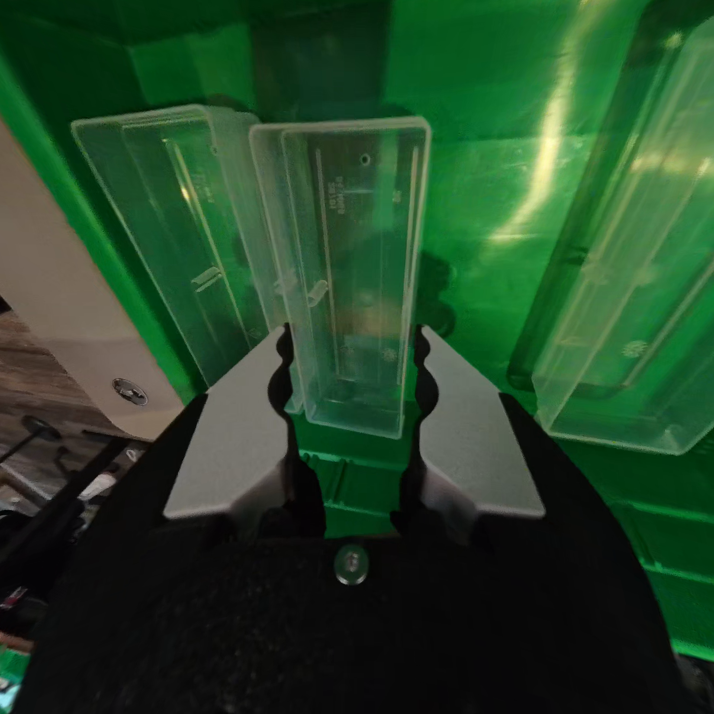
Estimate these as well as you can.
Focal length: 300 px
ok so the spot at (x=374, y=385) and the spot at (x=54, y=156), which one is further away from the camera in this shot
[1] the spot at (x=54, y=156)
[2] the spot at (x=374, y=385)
[2]
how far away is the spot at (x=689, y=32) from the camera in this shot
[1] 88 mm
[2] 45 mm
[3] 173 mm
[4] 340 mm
[1]
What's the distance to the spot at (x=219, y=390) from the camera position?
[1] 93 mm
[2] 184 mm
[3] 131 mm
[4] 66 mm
[1]
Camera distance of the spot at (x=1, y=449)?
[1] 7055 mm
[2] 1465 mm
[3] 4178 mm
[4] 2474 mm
[4]
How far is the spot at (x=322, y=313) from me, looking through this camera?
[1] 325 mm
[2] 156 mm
[2]
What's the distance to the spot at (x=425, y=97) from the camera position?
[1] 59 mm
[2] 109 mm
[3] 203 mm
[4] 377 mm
[2]
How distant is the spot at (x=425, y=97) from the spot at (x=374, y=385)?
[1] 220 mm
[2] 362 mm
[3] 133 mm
[3]
